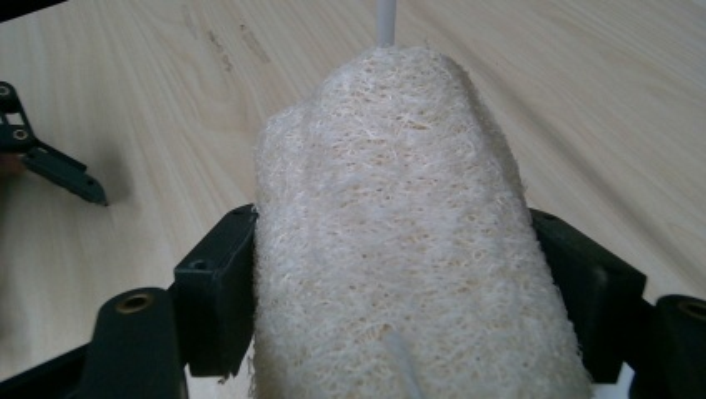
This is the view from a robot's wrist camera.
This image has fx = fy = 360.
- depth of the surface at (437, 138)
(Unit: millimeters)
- 74 mm
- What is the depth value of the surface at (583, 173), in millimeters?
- 204 mm
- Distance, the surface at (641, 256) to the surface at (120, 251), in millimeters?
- 274 mm
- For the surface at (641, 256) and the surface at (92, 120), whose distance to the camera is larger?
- the surface at (92, 120)
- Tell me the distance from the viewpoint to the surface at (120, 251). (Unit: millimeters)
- 200 mm
